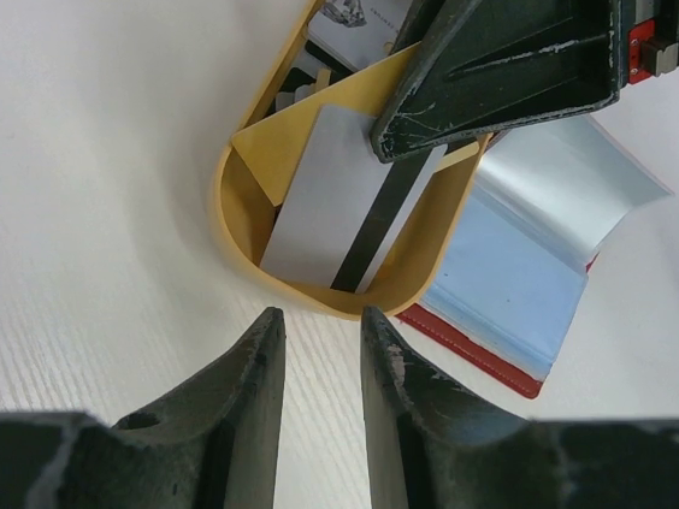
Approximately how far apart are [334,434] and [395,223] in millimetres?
104

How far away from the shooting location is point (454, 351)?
0.885ft

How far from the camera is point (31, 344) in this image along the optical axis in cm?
20.5

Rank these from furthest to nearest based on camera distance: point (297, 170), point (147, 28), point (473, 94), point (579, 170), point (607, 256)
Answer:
point (607, 256) > point (579, 170) > point (147, 28) > point (297, 170) > point (473, 94)

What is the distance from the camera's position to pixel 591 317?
0.31m

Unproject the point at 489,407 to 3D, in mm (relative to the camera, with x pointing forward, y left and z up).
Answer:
(80, -23, -24)

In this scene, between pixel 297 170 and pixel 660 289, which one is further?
pixel 660 289

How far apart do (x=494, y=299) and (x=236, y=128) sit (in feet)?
0.51

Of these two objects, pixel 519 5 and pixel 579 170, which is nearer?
pixel 519 5

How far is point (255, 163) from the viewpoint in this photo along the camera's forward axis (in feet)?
0.66

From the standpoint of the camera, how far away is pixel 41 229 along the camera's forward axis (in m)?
0.21

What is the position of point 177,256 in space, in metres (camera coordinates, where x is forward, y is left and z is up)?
(0.227, 0.071, -0.001)

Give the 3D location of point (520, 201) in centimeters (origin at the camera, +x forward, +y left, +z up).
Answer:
(28.4, -9.8, 2.9)

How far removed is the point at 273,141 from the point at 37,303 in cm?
11.6

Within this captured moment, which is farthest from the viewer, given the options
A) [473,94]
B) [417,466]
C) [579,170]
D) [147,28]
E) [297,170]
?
[579,170]

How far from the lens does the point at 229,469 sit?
0.06 meters

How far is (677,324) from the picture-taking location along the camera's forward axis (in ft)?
1.09

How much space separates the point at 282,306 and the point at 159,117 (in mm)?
102

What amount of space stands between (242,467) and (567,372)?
0.888 feet

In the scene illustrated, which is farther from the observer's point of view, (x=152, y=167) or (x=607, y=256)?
(x=607, y=256)

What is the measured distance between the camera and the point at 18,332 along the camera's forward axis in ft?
0.67

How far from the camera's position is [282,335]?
12.8cm

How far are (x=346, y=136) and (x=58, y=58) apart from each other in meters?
0.13
